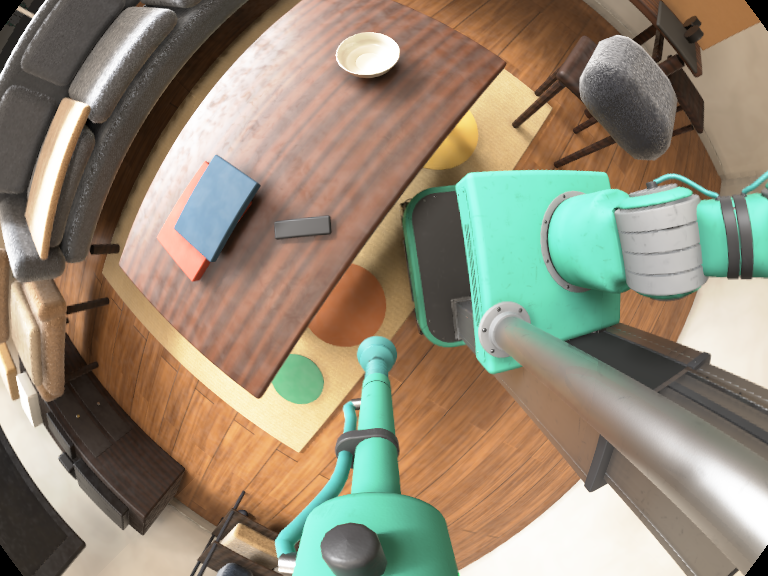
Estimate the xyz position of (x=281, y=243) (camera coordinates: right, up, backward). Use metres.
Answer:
(-0.245, 0.107, -0.630)

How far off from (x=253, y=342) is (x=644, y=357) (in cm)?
82.2

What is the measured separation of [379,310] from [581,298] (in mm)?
833

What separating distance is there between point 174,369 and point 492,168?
192.2 cm

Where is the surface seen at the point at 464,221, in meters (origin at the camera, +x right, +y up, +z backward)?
(0.130, 0.107, -0.427)

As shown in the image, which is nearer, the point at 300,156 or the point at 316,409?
the point at 300,156

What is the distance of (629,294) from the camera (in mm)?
1167

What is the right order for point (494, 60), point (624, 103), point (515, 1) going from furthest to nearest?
point (515, 1)
point (494, 60)
point (624, 103)

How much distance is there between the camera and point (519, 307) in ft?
1.280

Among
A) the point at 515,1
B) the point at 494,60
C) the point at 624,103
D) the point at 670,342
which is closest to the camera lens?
the point at 670,342

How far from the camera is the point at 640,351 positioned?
0.956 ft

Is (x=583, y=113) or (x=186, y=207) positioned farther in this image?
(x=583, y=113)

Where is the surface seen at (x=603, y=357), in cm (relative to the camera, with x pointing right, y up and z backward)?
(33.0, -10.5, -31.9)

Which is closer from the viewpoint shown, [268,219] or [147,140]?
[268,219]

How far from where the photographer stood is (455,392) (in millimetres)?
1219

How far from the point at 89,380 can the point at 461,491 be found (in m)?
2.705

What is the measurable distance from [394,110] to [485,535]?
252.8cm

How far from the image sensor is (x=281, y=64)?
56.4cm

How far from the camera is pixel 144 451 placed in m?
1.145

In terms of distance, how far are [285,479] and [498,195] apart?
1.731 m

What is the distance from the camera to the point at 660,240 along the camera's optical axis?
178mm

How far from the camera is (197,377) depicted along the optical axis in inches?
47.04

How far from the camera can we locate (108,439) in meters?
0.972
